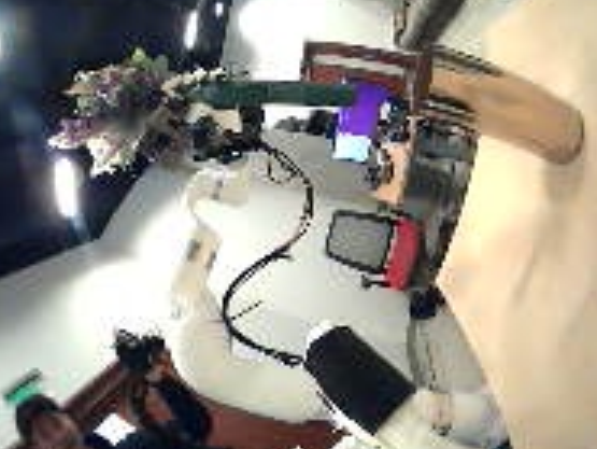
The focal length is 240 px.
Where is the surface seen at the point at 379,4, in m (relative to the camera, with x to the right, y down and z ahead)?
(1.351, -3.279, 2.811)

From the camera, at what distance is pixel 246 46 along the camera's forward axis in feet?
10.767

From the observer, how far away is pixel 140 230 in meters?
2.423

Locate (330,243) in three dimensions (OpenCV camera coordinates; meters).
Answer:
(0.262, 0.157, 1.987)

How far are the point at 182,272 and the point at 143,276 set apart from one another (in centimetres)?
203.8

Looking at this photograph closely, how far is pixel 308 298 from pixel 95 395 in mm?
1893

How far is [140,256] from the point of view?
87.85 inches

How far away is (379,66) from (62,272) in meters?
4.885

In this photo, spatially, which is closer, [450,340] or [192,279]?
[192,279]

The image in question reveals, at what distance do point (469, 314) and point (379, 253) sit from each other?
4.647 feet

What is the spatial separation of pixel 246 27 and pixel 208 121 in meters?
4.166

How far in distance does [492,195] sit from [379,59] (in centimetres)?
374.2

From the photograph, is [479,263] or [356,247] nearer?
[479,263]

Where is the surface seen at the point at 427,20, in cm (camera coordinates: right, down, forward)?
(154.1, -222.4, 204.8)

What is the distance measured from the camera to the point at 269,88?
30.6cm

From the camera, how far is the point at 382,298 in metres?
2.410

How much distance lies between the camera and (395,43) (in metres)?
2.983

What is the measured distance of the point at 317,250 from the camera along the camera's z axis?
2.696 meters

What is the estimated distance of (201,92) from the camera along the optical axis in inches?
11.82

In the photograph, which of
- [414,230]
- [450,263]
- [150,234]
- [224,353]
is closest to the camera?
[224,353]

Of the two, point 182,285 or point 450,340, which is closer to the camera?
point 182,285

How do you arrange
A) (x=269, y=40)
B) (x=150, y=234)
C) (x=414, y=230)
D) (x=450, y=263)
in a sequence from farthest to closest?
(x=269, y=40) > (x=150, y=234) > (x=414, y=230) > (x=450, y=263)

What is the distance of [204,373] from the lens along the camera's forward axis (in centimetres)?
36.8
